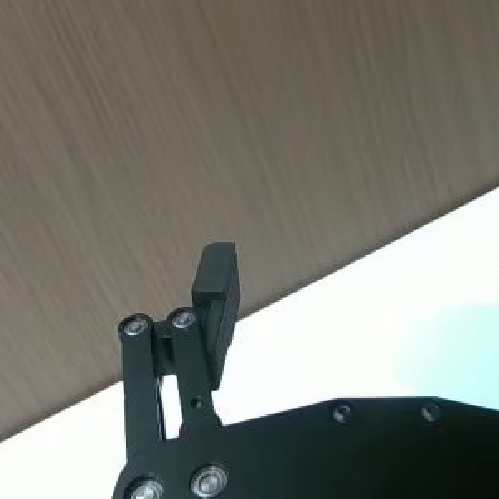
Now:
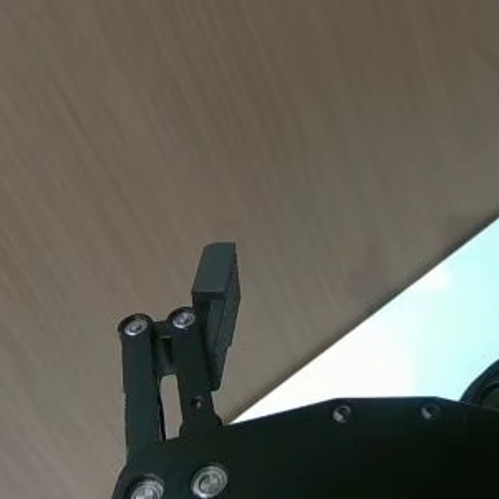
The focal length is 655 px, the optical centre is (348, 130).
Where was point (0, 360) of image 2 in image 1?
[66, 176]
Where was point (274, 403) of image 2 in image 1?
[338, 283]
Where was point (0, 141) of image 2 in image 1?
out of view
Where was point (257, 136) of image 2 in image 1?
out of view
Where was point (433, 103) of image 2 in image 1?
out of view
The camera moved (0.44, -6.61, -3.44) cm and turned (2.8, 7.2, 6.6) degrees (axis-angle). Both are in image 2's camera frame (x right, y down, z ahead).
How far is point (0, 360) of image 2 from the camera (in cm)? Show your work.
Match in image 1: (66, 176)
Lens distortion: small
Corrected for the turn = (66, 176) rotated by (-2.8, -7.2, -6.6) degrees = (-30, 252)
Parallax in y = 252 - 360 = -108 px
Pixels from centre = 252 - 130 = 122 px
Depth = (focal length · move down - pixels from centre · move ahead) / parallax = (655 · (-6.61) - 122 · (-3.44)) / (-108) = (-4329.55 - (-419.68)) / (-108) = -3909.87 / (-108) = 36.2 cm
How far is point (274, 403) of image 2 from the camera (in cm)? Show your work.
Match in image 1: (338, 283)
Lens distortion: small
Corrected for the turn = (338, 283) rotated by (-2.8, -7.2, -6.6) degrees = (275, 323)
Parallax in y = 323 - 403 = -80 px
Pixels from centre = 323 - 130 = 193 px
Depth = (focal length · move down - pixels from centre · move ahead) / parallax = (655 · (-6.61) - 193 · (-3.44)) / (-80) = (-4329.55 - (-663.92)) / (-80) = -3665.63 / (-80) = 45.8 cm
